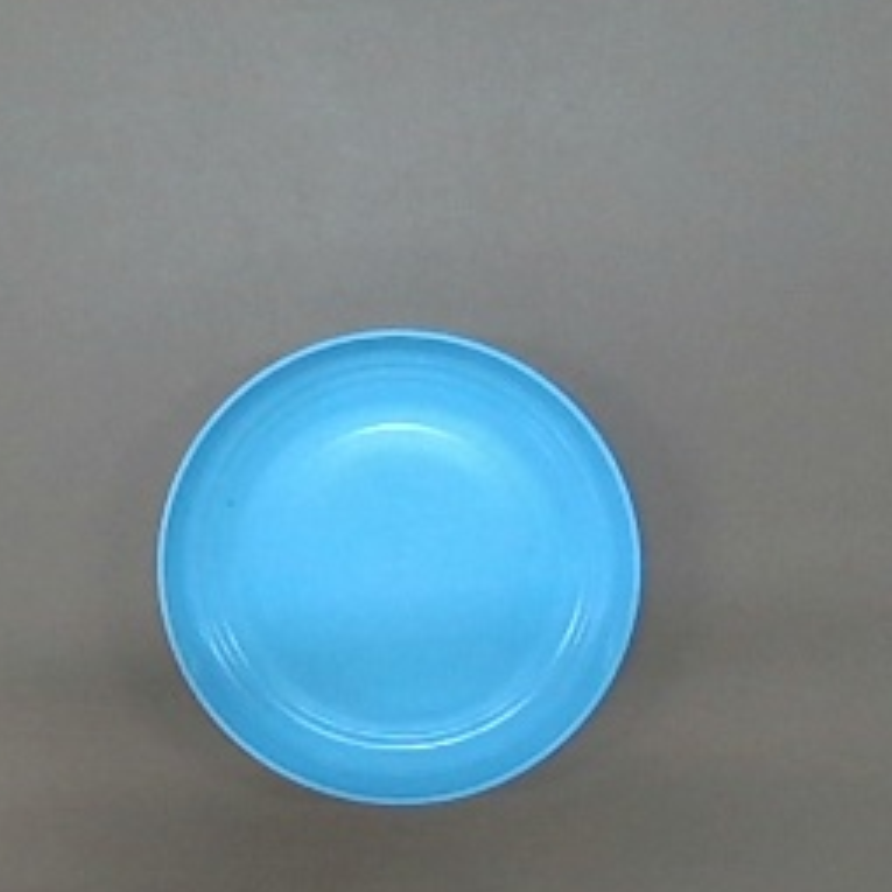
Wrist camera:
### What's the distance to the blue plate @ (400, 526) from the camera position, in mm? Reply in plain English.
Seen from the camera, the blue plate @ (400, 526) lies at a depth of 569 mm.

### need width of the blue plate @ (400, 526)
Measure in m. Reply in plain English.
For the blue plate @ (400, 526), the width is 0.194 m.

